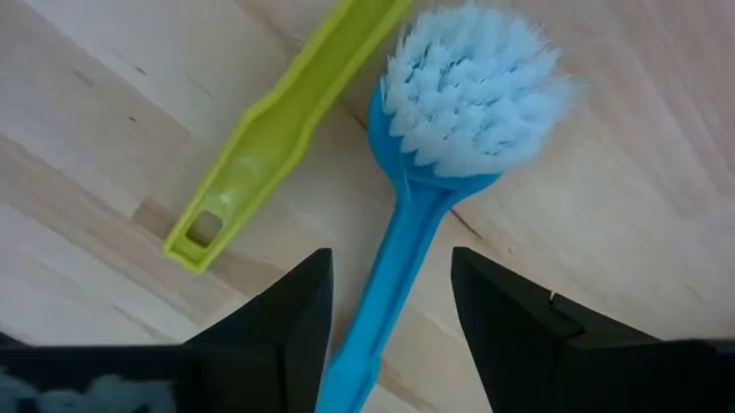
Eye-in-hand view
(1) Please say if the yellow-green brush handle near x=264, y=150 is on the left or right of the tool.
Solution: left
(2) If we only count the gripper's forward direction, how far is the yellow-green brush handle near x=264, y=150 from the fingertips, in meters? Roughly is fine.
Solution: ~0.01 m
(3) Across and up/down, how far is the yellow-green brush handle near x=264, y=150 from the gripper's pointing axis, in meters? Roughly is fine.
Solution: 0.04 m to the left / 0.03 m up
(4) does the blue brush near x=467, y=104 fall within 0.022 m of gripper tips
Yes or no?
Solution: no
